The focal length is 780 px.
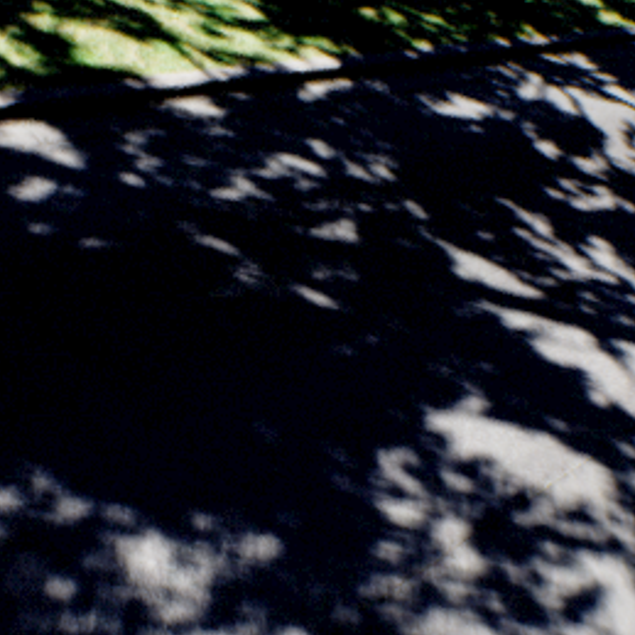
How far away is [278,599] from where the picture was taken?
3987 mm

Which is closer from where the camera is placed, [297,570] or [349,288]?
[297,570]

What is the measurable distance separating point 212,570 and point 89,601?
2.14 feet

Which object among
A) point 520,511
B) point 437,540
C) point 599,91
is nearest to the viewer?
point 437,540

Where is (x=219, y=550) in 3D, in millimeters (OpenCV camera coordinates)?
(-528, 1226, 4044)

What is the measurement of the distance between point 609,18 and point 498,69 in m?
3.41

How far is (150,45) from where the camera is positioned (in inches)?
279

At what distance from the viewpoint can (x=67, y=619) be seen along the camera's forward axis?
11.5 feet

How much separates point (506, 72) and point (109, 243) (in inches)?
245

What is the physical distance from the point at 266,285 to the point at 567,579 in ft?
8.81

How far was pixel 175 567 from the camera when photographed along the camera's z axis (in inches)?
153

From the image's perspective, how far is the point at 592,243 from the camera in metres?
7.65

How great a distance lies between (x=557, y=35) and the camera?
35.7 ft

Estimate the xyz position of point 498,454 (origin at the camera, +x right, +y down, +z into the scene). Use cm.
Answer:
(116, 91, 531)

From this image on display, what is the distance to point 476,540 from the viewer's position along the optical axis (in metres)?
4.75

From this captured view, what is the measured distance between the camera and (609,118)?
9.84 m

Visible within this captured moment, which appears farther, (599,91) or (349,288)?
(599,91)

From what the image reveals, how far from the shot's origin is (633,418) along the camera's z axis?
610 centimetres

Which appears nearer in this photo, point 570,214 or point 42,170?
point 42,170

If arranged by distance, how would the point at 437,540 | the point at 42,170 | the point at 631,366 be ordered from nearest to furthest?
the point at 437,540 < the point at 42,170 < the point at 631,366

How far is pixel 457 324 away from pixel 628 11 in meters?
8.82

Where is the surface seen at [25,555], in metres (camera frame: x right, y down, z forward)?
(-1.42, 1.16, 3.62)

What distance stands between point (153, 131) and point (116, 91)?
45 cm
